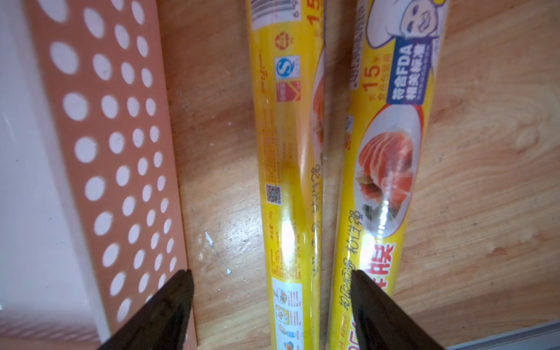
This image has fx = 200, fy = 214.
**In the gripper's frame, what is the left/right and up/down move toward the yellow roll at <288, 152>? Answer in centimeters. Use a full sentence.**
The in-plane displacement from the gripper axis to the yellow roll at <288, 152> amounts to 0.6 cm to the right and 5.0 cm up.

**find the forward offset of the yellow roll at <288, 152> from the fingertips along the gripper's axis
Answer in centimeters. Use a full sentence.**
The along-axis distance from the fingertips to the yellow roll at <288, 152> works out to 3.5 cm.

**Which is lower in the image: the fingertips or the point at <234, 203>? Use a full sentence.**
The fingertips are lower in the image.

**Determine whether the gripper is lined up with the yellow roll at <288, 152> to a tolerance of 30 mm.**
nope

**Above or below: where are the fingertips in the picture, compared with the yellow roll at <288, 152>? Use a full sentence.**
The fingertips appear below the yellow roll at <288, 152> in the picture.

